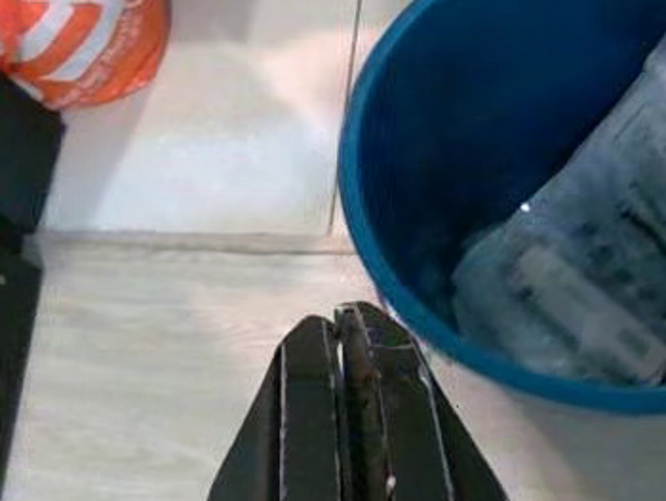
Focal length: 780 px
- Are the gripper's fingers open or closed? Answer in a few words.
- Closed, or very nearly so
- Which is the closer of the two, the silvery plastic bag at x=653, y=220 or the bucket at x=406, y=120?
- the bucket
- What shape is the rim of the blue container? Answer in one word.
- Round
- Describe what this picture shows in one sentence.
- A black gripper points over a pale tiled floor beside a blue bucket with a clear or greyish plastic-wrapped item inside, with part of an orange and white object at the top left.
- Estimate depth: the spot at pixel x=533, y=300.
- roughly 646 millimetres
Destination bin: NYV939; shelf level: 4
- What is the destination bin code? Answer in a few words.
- NYV939
